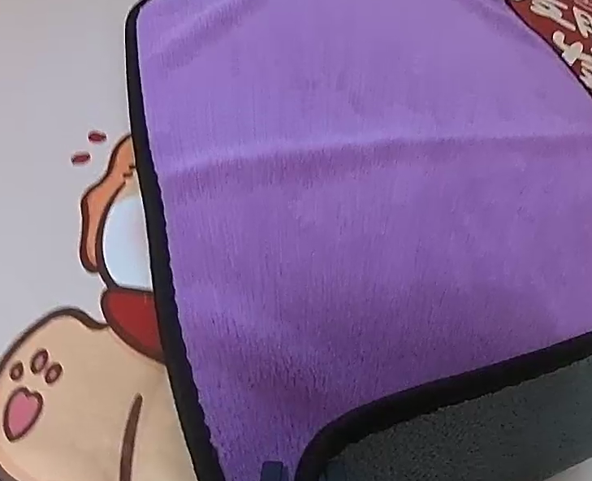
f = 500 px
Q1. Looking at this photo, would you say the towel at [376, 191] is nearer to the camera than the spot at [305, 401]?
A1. no

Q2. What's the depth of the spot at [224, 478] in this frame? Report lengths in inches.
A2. 5.6 inches.

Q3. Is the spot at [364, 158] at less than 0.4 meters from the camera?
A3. yes

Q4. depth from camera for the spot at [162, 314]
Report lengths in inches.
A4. Depth: 6.8 inches.

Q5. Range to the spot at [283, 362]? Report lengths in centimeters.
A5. Roughly 16.6 centimeters from the viewpoint.

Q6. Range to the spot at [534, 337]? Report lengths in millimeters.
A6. Looks like 185 millimeters.

